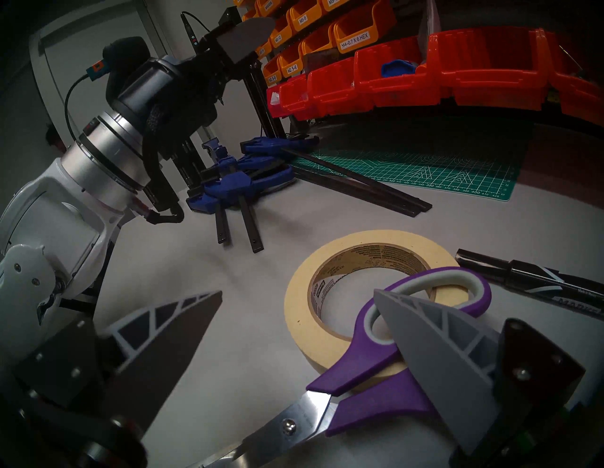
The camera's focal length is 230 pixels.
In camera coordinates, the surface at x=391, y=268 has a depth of 17.9 cm.
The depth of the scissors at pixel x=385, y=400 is 8.5 cm.
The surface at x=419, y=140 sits 36.4 cm from the camera.
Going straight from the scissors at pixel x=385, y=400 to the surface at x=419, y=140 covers 39.4 cm.
